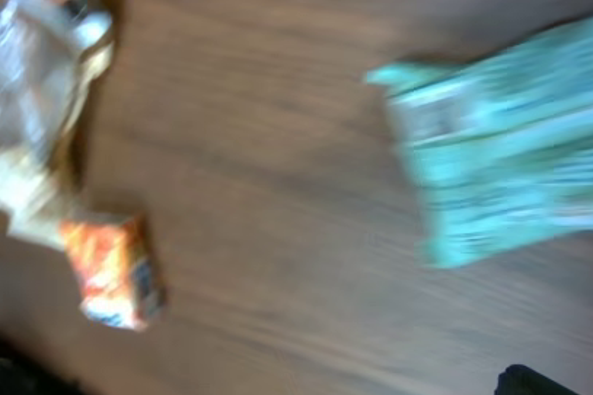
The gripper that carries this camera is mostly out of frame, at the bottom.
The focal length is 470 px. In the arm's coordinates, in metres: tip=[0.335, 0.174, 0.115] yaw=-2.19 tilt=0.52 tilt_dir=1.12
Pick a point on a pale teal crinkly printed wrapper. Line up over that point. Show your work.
Pale teal crinkly printed wrapper: at (570, 136)
Where the gripper would land: (425, 169)
Offset right in the image ~ 0.043 m
Offset up in the image ~ 0.031 m
Image right, in the arm's axes = (cos(yaw), sin(yaw)) = (cos(-2.19), sin(-2.19)) = (-0.580, -0.814)
Image up, in the arm's axes = (-sin(yaw), cos(yaw)) = (0.814, -0.580)
Move = offset right * image right + offset up * image up = 0.043 * (-0.580, -0.814) + 0.031 * (0.814, -0.580) = (0.000, -0.053) m
Goal = tip + move = (0.335, 0.174) + (0.000, -0.053) = (0.335, 0.121) m
Length of the move = sqrt(0.000**2 + (-0.053)**2) = 0.053 m
Lined up to begin with (within 0.02 m)? 0.053 >= 0.02, so no
